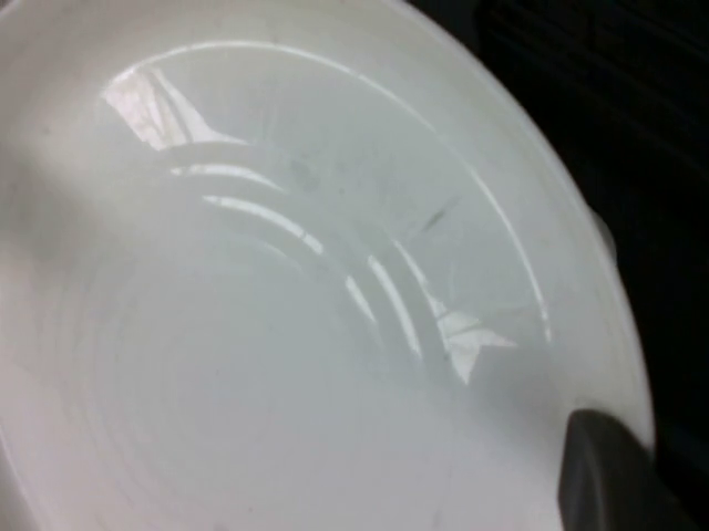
Estimate how far from the lens the surface at x=624, y=441 is.
about 102 mm
I'd like the distance from the camera to the surface at x=585, y=510.
about 102 mm
Where along the depth axis is the surface at x=574, y=152, counting from the camera?
about 448 mm
Let me check the distance from the surface at x=574, y=152 to the surface at x=624, y=441.
about 379 mm
800 mm: is the surface at x=618, y=211 farther than that from the camera? (yes/no)
no
